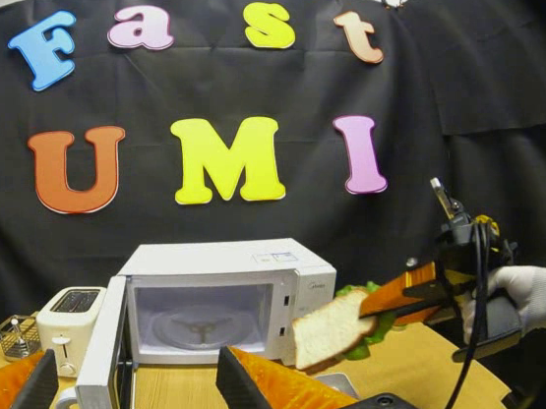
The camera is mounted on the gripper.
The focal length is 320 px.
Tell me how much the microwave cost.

Can't tell from the photo.

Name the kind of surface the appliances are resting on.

A light wood-coloured tabletop.

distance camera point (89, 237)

About 0.765 m.

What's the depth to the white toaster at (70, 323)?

About 0.406 m.

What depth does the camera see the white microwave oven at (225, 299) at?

About 0.654 m.

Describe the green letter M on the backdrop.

The letter M on the backdrop is yellow, not green.

